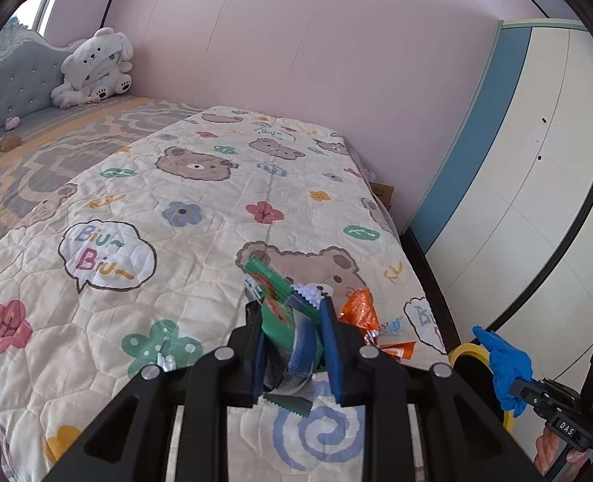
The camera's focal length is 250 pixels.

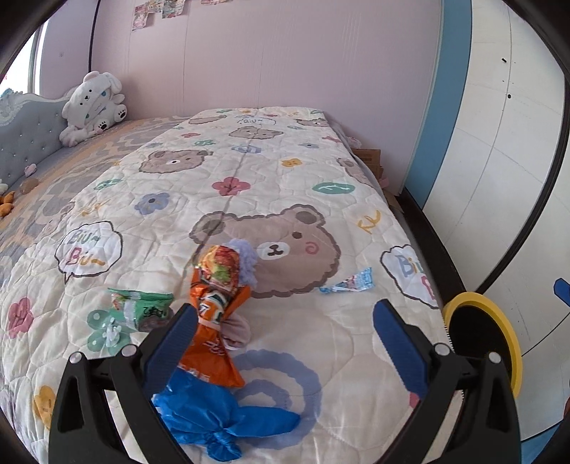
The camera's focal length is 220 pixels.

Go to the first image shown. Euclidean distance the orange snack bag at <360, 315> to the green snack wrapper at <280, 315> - 22.8 cm
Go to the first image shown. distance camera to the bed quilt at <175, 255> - 34.0 cm
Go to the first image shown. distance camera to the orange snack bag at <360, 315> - 30.4 cm
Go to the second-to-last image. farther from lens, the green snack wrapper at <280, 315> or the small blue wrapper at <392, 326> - the small blue wrapper
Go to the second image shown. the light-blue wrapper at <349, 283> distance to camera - 27.9 cm
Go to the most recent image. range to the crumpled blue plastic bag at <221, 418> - 12.7 cm
